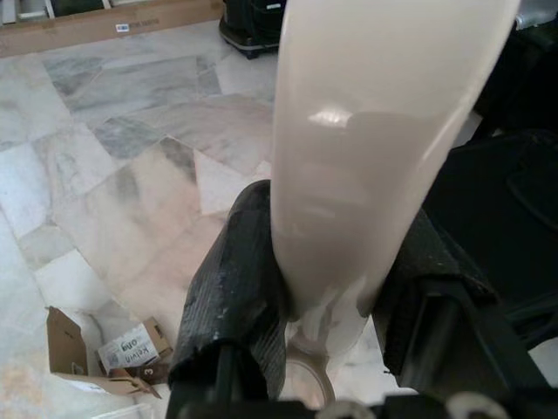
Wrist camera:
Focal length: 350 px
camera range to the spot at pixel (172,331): 0.758m
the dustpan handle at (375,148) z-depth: 0.094m
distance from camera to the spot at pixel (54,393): 0.683m
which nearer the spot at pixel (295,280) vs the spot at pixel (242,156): The spot at pixel (295,280)
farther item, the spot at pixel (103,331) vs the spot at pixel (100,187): The spot at pixel (100,187)
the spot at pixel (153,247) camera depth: 0.880m
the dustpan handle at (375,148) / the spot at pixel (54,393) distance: 0.837m
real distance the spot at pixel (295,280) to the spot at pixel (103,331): 0.823m
